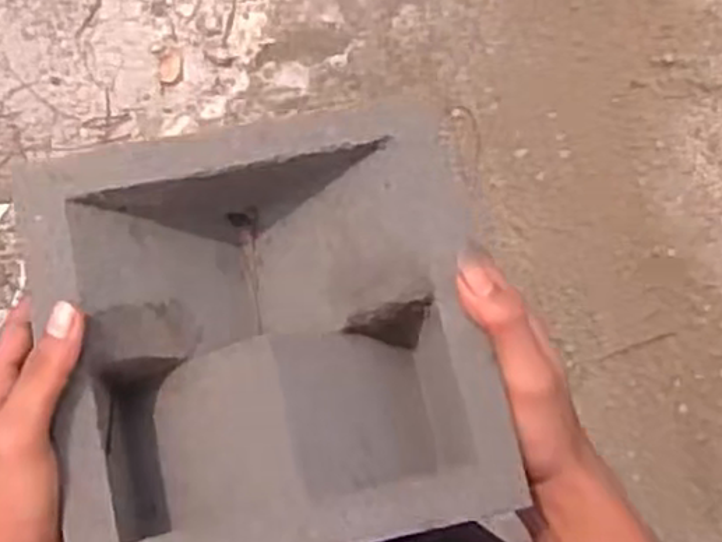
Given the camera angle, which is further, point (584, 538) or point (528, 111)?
point (528, 111)

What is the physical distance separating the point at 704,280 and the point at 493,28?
63.6cm

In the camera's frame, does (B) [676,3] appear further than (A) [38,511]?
Yes

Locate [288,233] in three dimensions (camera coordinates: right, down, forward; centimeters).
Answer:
(-3.8, -2.0, 49.8)

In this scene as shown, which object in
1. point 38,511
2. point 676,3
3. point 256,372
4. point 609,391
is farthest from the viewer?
point 676,3

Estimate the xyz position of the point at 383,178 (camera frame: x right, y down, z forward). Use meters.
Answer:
(0.010, -0.045, 0.466)

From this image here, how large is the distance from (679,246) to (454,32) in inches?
23.95

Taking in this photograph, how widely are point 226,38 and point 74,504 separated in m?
1.52

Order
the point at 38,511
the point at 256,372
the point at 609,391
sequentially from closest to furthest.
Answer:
the point at 38,511
the point at 256,372
the point at 609,391

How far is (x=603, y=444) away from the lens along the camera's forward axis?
1.44 metres

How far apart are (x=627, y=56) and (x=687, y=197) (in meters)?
0.30

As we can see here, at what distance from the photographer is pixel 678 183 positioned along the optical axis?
149.5 centimetres

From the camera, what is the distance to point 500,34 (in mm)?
1768

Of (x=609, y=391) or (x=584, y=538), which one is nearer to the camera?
(x=584, y=538)

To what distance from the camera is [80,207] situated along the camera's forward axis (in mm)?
446

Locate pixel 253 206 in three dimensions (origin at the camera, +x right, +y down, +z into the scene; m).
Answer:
(-0.057, -0.035, 0.509)

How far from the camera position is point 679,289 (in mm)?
1432

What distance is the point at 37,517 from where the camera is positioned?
1.326 ft

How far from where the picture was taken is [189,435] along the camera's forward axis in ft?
1.50

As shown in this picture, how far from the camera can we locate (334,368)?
46.7 cm

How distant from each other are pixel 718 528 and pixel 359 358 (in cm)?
103.3

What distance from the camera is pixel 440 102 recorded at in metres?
1.74

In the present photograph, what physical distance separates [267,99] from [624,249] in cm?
69.7
